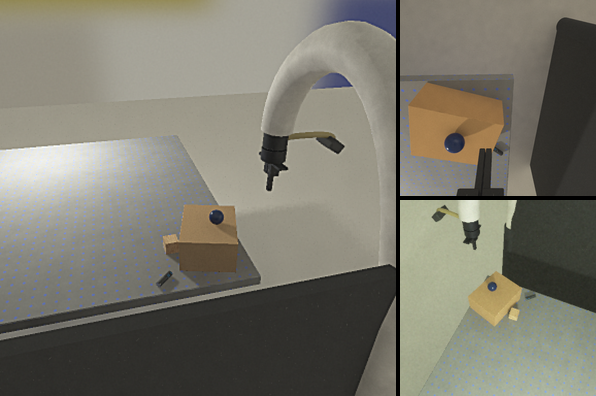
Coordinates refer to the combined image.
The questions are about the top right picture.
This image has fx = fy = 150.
[request] find the forward offset of the battery from the fingertips along the tool axis
No need to be exact. Write numbers in words.
[reply] Twenty-one centimetres
[request] In the direction the gripper is pointing, how far off is the ball? No need to be exact. Write numbers in words.
[reply] Nine centimetres
[request] Is the gripper to the left of the box in the image?
[reply] No
[request] If we only count the gripper's forward direction, how far is the box from the fingertips? No need to be exact. Write numbers in words.
[reply] Twelve centimetres
[request] How far left or right of the fingertips is the ball? No need to be exact. Write numbers in words.
[reply] Seven centimetres to the left
